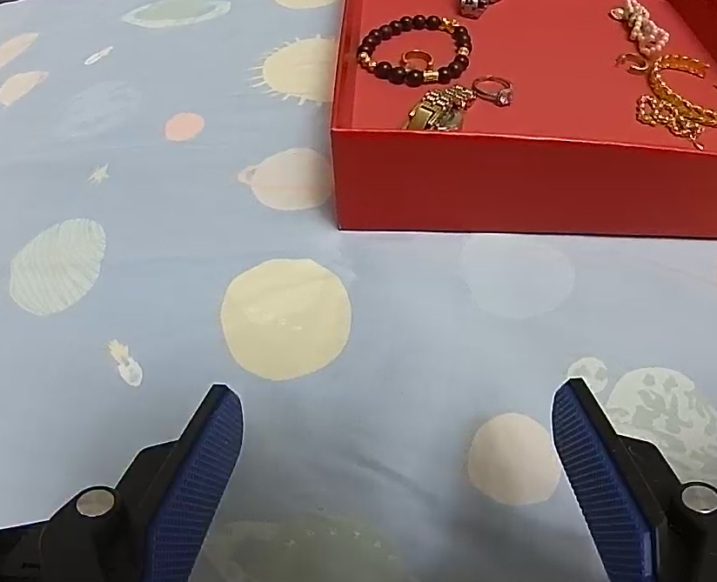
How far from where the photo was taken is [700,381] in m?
0.17

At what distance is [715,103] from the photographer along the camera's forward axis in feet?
0.82

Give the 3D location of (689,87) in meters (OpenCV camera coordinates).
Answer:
(0.194, -0.119, 0.258)

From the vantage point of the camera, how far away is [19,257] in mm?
200

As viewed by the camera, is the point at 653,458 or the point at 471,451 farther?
the point at 471,451

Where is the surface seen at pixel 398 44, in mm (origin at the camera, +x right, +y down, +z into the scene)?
(21, -134, 273)

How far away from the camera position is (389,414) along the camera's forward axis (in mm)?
166

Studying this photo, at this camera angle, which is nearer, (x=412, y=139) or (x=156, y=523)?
(x=156, y=523)

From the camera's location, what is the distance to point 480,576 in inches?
5.40

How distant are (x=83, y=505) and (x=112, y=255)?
0.489 feet

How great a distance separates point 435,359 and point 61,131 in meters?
0.22

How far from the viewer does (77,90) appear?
0.860ft

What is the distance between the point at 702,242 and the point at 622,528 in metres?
0.18

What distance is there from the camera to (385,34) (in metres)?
0.27

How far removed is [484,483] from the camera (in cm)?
15.3

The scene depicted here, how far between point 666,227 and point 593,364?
0.07 m

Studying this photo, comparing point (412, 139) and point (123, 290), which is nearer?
point (412, 139)

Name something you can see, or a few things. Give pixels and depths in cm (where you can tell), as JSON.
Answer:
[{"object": "gold chain", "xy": [667, 118]}, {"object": "gold watch", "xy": [438, 110], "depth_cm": 22.2}, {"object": "dark bead bracelet", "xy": [415, 51]}, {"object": "shallow red box", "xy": [572, 195], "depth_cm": 18.2}, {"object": "stone ring", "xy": [495, 92]}, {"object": "cloth", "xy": [311, 369], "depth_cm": 17.5}]
